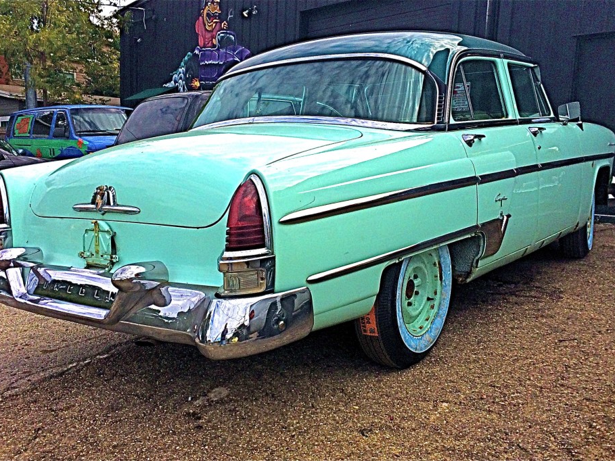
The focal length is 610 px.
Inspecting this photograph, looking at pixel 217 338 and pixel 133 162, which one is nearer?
pixel 217 338

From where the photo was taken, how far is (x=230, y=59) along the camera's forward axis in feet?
47.8

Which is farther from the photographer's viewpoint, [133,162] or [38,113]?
[38,113]

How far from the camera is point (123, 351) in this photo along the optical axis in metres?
3.33

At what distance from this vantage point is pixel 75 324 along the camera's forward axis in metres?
3.79

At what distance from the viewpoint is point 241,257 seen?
221 cm

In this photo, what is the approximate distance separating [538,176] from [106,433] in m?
2.98

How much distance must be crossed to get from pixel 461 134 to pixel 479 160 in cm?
17

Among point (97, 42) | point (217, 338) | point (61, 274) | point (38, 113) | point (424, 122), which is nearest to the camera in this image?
point (217, 338)

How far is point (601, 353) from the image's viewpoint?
10.9ft

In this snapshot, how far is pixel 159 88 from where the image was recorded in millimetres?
17202

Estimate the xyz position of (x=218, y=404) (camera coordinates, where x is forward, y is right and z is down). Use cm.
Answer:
(269, -39, 77)

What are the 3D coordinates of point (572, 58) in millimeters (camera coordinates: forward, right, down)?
(8401, 3634, -2360)

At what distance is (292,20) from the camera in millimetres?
12449

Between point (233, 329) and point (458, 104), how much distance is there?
207 centimetres

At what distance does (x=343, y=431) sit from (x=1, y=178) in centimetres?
206

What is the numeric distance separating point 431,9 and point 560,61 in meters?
2.40

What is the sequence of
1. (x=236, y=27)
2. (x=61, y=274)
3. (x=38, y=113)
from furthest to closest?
1. (x=236, y=27)
2. (x=38, y=113)
3. (x=61, y=274)

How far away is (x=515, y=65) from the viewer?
4.34 meters

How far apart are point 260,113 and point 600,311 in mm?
2560

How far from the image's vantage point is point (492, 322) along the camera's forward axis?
3.81 m

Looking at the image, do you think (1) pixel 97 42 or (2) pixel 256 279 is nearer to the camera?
(2) pixel 256 279

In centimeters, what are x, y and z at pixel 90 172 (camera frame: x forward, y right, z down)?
(269, -97, -26)
